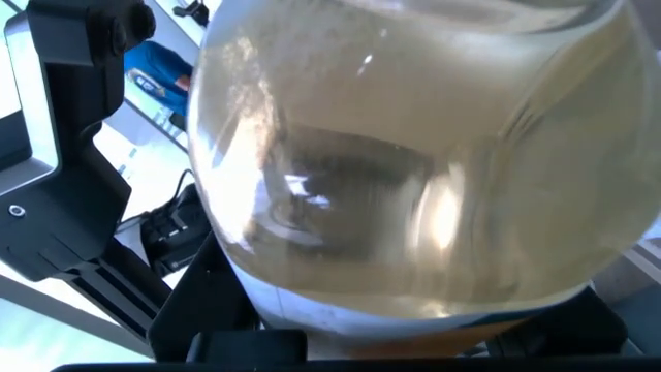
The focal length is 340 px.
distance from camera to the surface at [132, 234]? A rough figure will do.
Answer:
26 inches
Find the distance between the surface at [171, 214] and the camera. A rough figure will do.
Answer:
26 inches
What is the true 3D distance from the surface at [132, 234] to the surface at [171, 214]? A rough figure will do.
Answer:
3 inches
